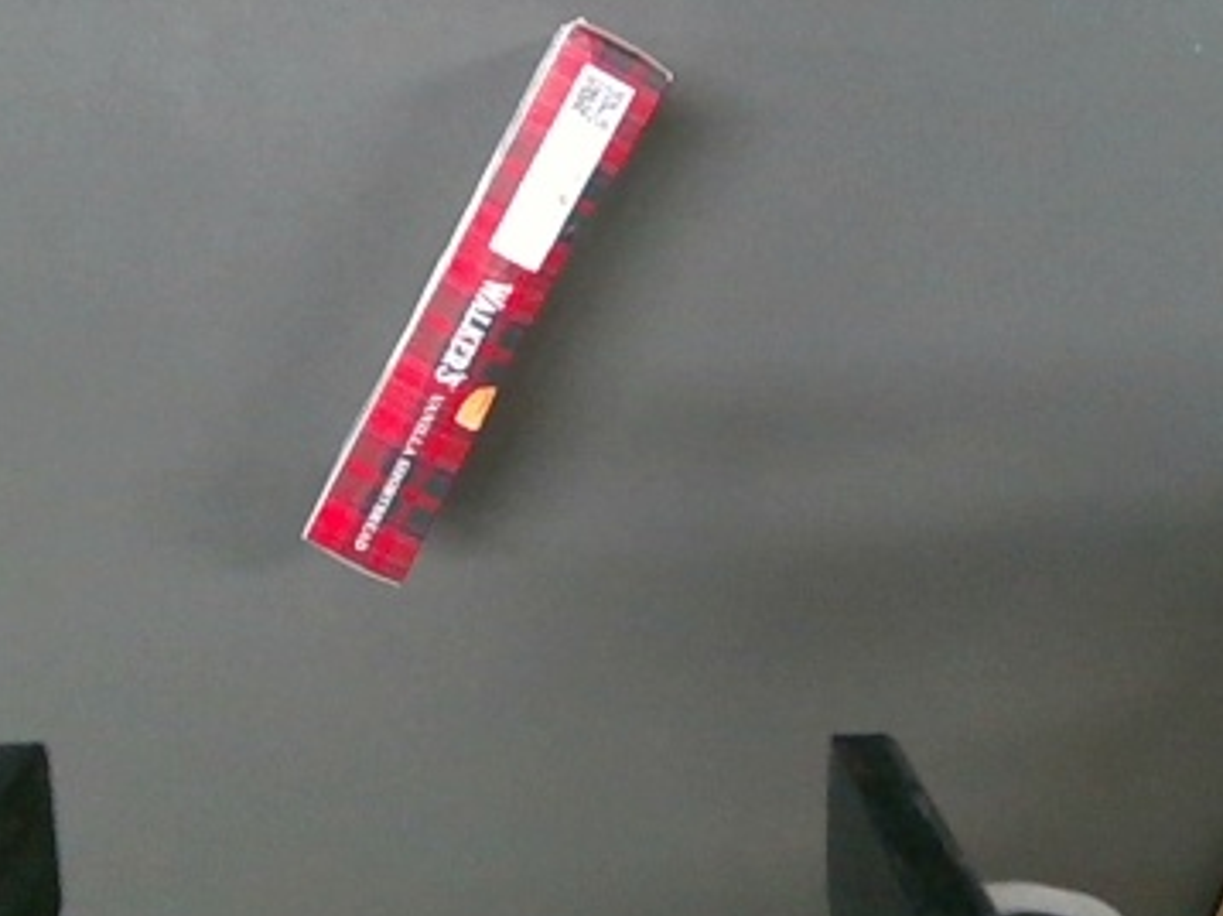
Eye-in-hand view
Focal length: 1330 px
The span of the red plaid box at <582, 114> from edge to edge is 0.041 metres.
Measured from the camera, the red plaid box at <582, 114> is 0.459 metres away.
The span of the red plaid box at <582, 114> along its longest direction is 0.215 metres.
